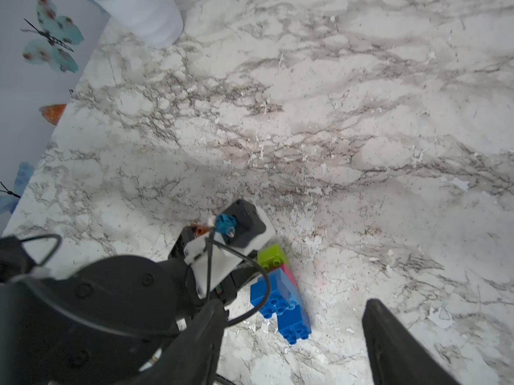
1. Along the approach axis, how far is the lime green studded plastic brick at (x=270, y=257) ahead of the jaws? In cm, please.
approx. 14.9cm
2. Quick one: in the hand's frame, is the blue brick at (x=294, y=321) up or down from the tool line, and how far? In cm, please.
down 14.5cm
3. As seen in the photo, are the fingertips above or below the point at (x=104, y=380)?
above
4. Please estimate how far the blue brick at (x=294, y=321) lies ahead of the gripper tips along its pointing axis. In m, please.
approx. 0.095m
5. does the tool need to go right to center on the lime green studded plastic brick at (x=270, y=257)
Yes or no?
no
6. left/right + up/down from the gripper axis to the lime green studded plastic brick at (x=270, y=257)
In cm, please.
left 2.4cm, down 10.6cm
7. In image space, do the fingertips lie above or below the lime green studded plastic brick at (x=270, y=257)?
below
